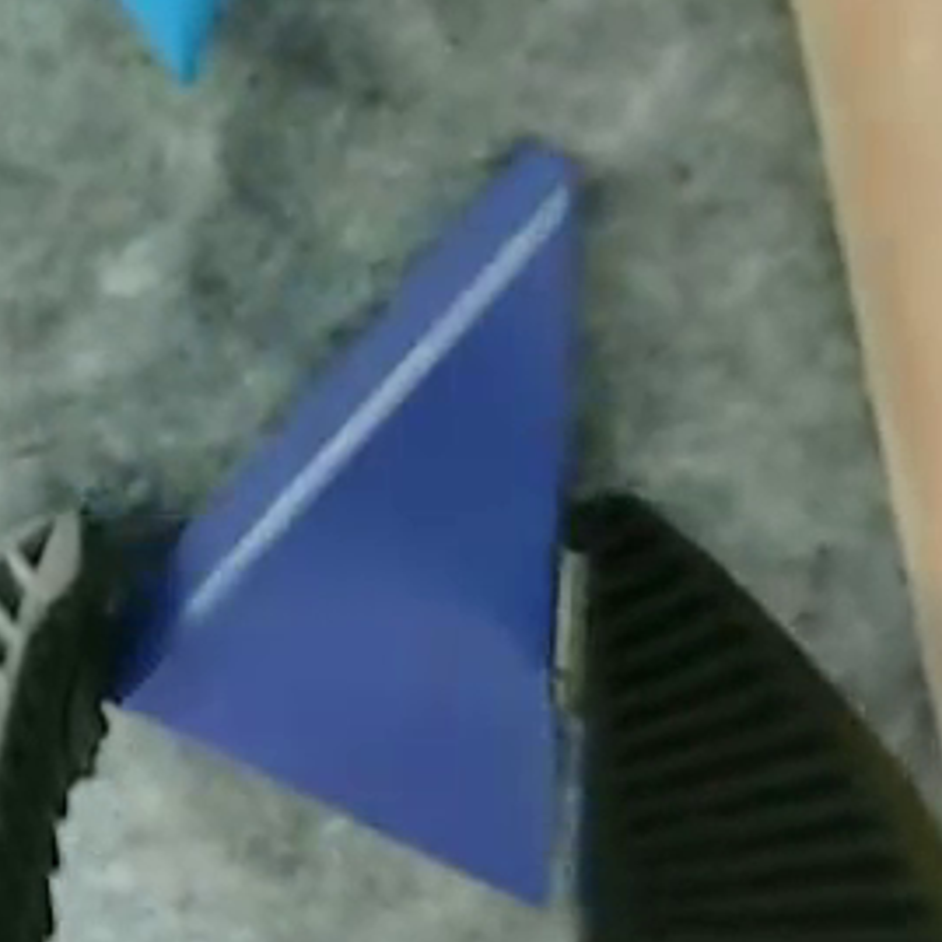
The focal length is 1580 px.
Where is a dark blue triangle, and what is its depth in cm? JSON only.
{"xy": [348, 635], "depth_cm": 10.9}
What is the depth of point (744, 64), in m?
0.099
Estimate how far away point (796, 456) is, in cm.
11.3
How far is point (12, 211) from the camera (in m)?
0.101
